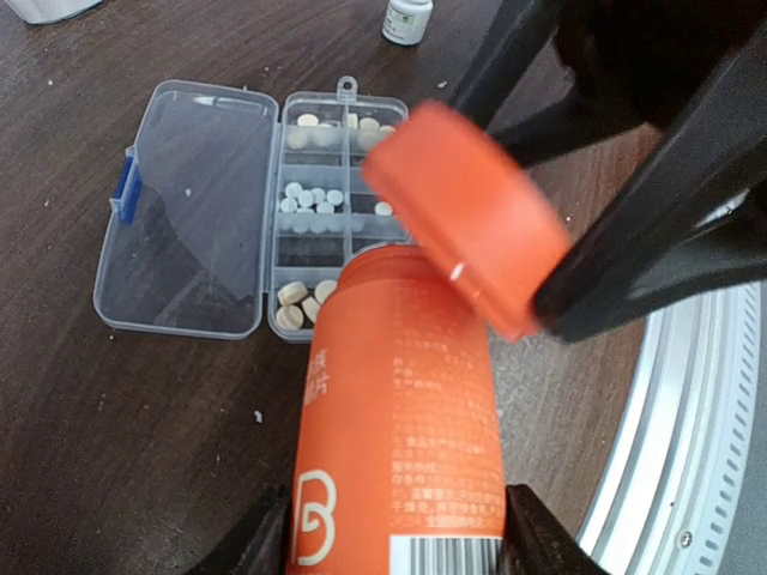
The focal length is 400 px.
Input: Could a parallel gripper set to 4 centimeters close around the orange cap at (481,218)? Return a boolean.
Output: True
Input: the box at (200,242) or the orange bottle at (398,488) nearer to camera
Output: The orange bottle
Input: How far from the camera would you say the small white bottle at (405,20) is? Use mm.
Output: About 226 millimeters
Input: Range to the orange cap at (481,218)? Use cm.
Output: About 6.0 centimeters
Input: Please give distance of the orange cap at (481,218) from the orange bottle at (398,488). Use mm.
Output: About 51 millimeters
